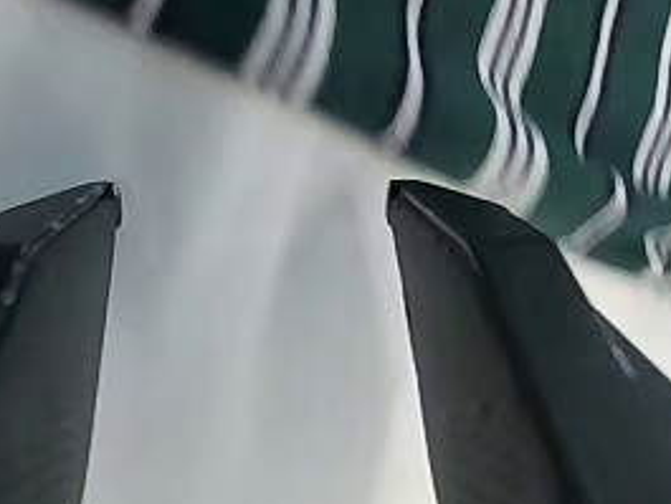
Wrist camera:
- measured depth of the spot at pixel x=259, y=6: 10 cm.
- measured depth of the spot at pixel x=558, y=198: 14 cm.
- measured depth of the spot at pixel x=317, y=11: 11 cm.
